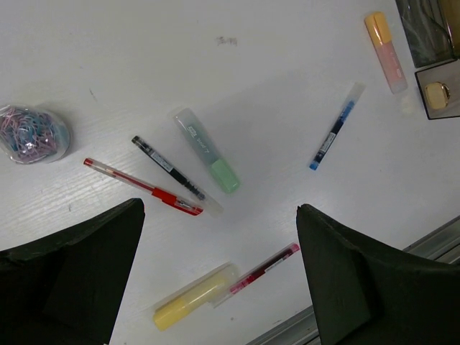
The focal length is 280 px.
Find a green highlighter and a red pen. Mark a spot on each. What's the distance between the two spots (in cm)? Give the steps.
Green highlighter: pixel (187, 121), depth ≈ 34.0 cm
Red pen: pixel (168, 198), depth ≈ 34.5 cm
Gap across the image ≈ 9.5 cm
Depth gap = 34.5 - 34.0 = 0.5 cm
Total distance = √(gap across the image² + depth gap²) = √(9.5² + 0.5²) = 9.5 cm
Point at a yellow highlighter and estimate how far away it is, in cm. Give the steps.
Position in the image: (214, 284)
Opposite edges: (153, 321), (237, 271)
Size in the image = √((237 - 153)² + (321 - 271)²) = 98 px
Actual size ≈ 12.1 cm
Distance from the camera = focal length × actual size / size in the image = 280 × 12.1 / 98 = 34.6 cm
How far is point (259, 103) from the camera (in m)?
0.370
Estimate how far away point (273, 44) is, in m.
0.369
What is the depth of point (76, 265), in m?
0.087
